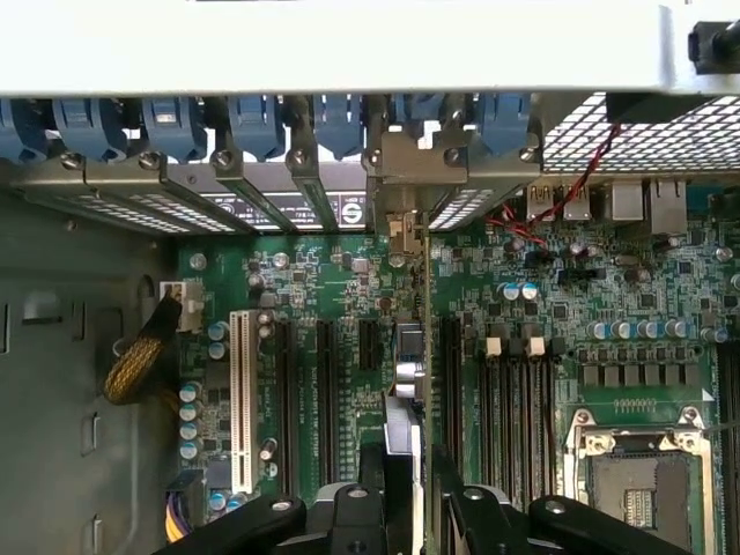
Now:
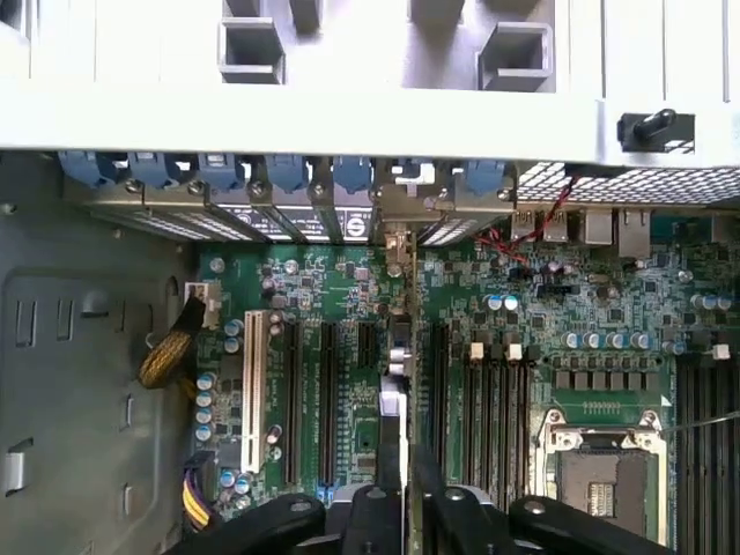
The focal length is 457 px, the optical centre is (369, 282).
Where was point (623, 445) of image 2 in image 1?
[662, 447]
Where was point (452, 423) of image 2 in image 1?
[468, 429]
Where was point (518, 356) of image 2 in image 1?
[540, 351]
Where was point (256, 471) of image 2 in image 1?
[249, 491]
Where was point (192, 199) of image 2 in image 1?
[144, 174]
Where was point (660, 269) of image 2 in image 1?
[695, 248]
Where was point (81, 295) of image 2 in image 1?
[22, 298]
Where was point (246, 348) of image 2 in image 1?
[233, 353]
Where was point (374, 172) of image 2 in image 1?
[366, 133]
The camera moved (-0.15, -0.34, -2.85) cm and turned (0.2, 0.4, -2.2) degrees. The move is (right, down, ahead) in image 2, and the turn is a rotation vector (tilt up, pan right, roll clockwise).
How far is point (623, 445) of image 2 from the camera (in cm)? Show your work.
Match in image 1: (662, 447)
Lens distortion: small
Without the rotation = (662, 447) rotated by (-0.2, -0.4, 2.2) degrees = (651, 459)
Parallax in x = 651 - 623 = 28 px
Pixels from centre = 651 - 369 = 282 px
Depth = (focal length * move right - pixels from centre * move ahead) / parallax = (457 * (-0.15) - 282 * (-2.85)) / 28 = (-68.55 - (-803.7)) / 28 = 735.15 / 28 = 26.3 cm
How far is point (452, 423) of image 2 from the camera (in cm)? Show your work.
Match in image 1: (468, 429)
Lens distortion: small
Without the rotation = (468, 429) rotated by (-0.2, -0.4, 2.2) degrees = (459, 434)
Parallax in y = 434 - 423 = 11 px
Pixels from centre = 434 - 282 = 152 px
Depth = (focal length * move down - pixels from centre * move ahead) / parallax = (457 * (-0.34) - 152 * (-2.85)) / 11 = (-155.38 - (-433.2)) / 11 = 277.82 / 11 = 25.3 cm
